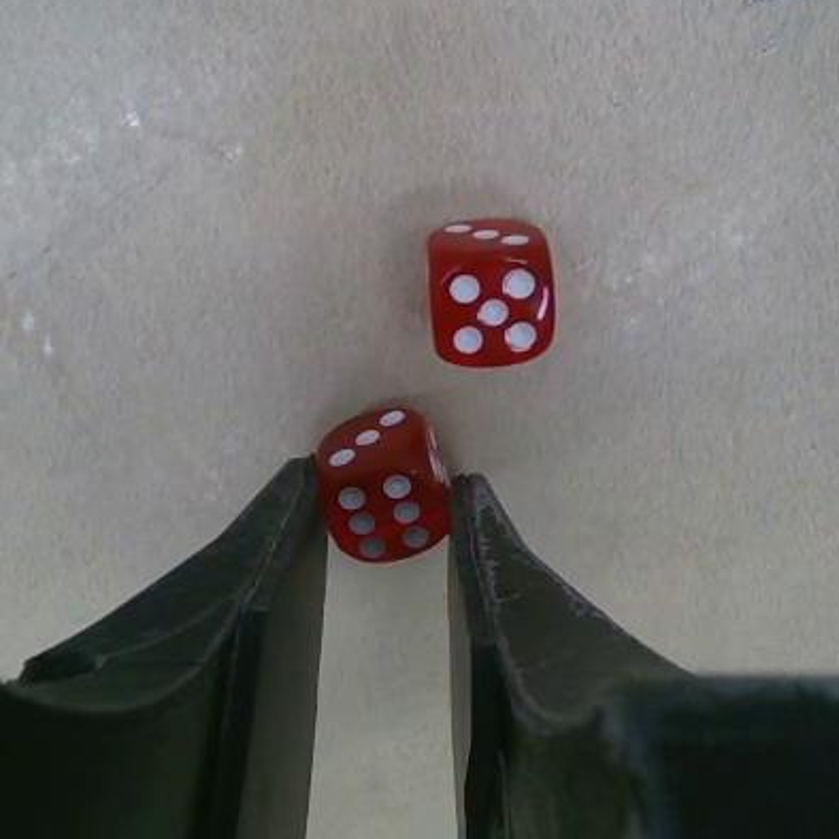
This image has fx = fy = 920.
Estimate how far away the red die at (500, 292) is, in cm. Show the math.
Physical size ≈ 1.7 cm
Edges: (432, 297), (553, 289)
Size in pixels = √((553 − 432)² + (297 − 289)²) = 121 px
Distance from the camera = focal length × physical size ÷ size in pixels = 920 × 1.7 ÷ 121 = 12.9 cm
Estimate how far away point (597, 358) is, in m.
0.151
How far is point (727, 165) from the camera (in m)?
0.139
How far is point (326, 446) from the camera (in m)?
0.144
